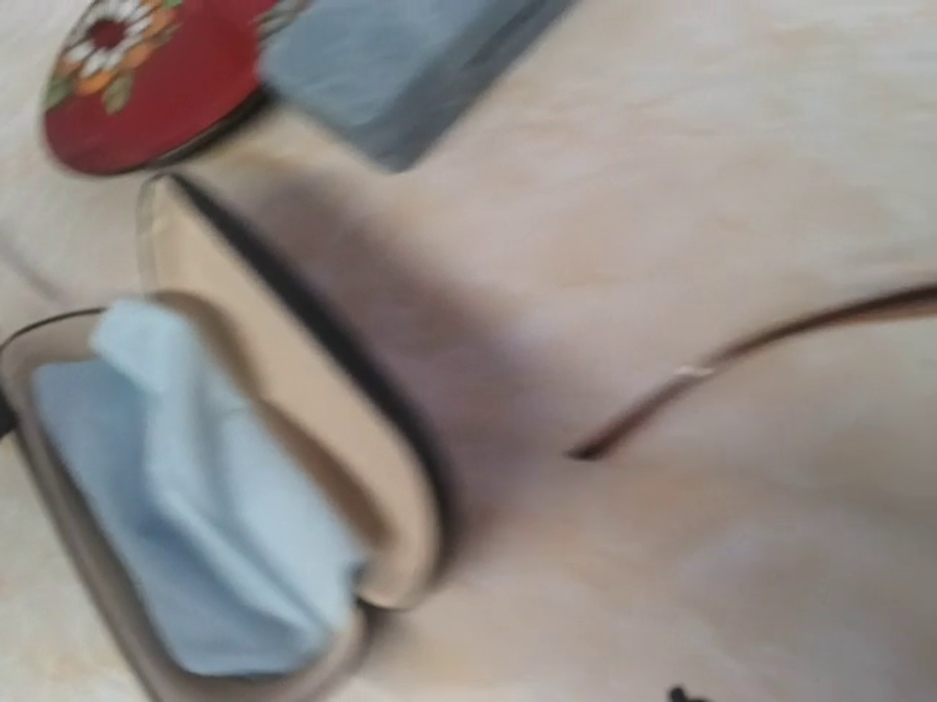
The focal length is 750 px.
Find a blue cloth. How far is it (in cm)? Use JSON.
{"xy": [242, 562], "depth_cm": 19.8}
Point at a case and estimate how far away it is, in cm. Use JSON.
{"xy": [199, 255], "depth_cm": 23.7}
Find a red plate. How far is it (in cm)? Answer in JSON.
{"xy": [154, 76], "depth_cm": 31.1}
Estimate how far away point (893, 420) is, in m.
0.174
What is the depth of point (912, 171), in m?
0.194
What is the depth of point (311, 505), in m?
0.194
